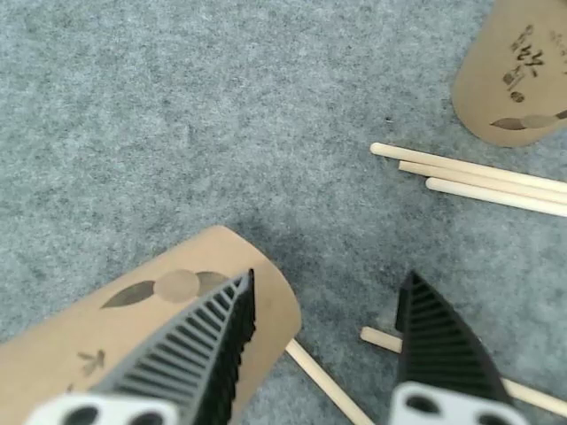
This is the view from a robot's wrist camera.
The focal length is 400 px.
| lens-to-point at (192,102) distance | 17.4 cm |
| the point at (101,243) distance from lens | 16.3 cm |
| range the point at (472,275) to the point at (558,67) | 8.0 cm |
| the point at (541,344) camera distance | 15.5 cm |
| the point at (472,275) camera depth | 16.0 cm |
